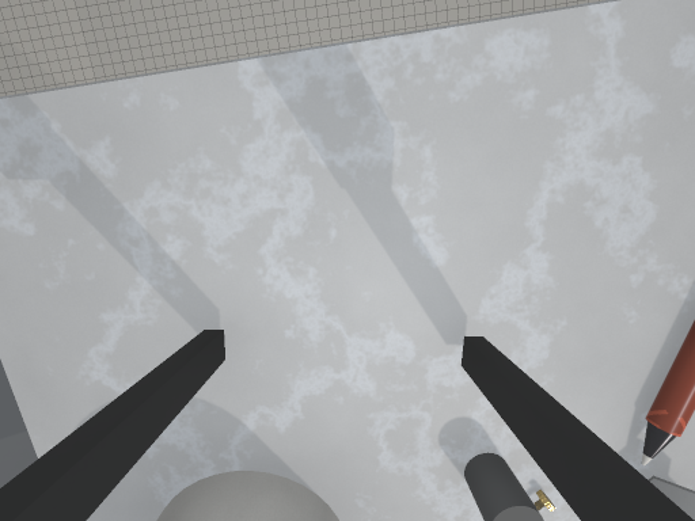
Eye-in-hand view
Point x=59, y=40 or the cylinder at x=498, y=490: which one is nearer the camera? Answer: cylinder at x=498, y=490
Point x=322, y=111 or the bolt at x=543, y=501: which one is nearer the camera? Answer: point x=322, y=111
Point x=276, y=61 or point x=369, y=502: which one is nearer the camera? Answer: point x=276, y=61
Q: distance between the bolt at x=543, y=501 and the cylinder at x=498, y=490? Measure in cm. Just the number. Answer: 3.5
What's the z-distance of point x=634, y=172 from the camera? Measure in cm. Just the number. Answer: 10.0
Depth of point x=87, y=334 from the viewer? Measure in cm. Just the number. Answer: 11.0
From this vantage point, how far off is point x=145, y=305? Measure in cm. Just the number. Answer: 10.8
